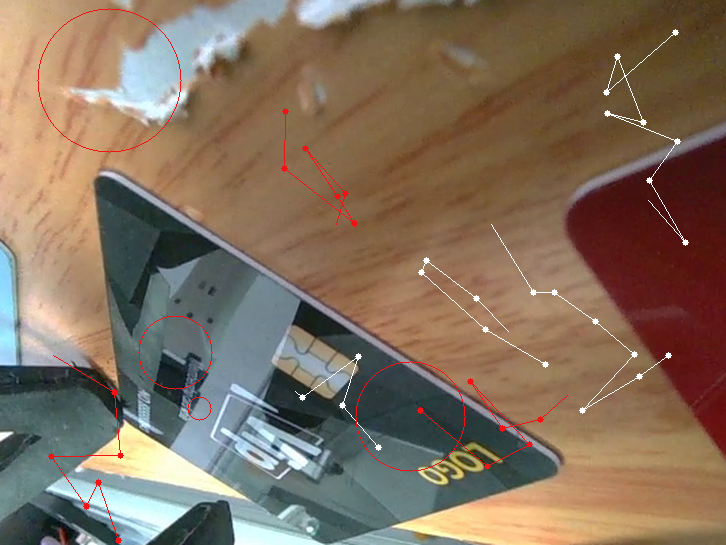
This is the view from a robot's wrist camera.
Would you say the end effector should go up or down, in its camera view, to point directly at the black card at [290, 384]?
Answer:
Up
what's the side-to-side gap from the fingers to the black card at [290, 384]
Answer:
Left: 0.009 meters
